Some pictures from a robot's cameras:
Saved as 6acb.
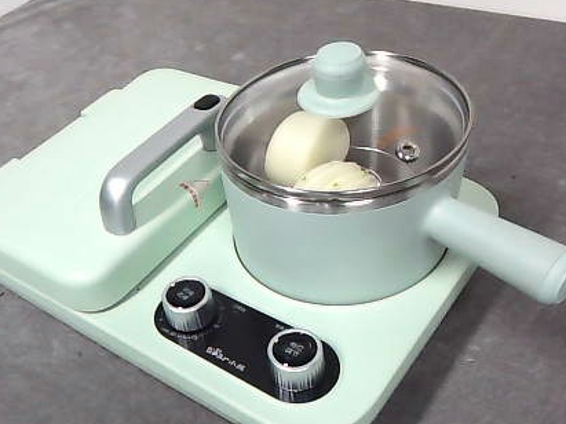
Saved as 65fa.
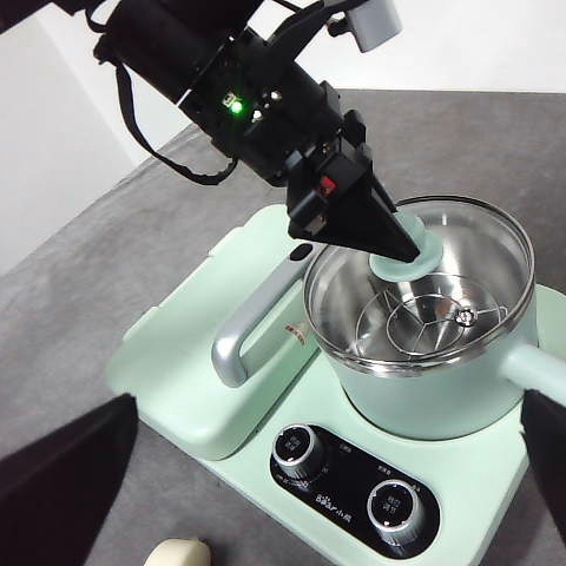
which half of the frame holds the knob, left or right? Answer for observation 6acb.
left

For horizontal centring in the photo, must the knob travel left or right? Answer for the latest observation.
left

